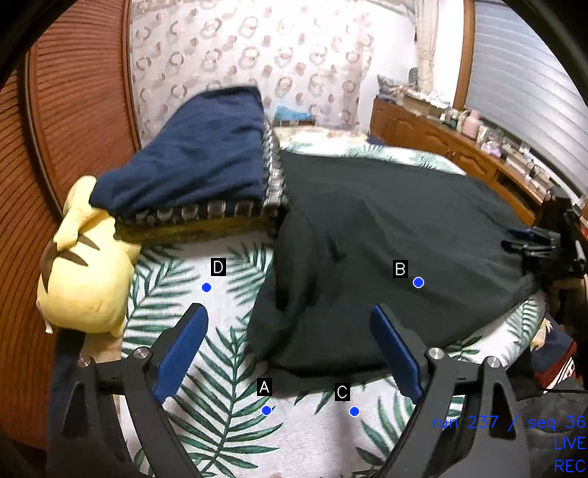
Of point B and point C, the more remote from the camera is point B.
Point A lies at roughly 4.1in from the camera.
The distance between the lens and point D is 6.5in.
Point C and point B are 4.6in apart.
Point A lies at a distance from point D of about 3.9in.
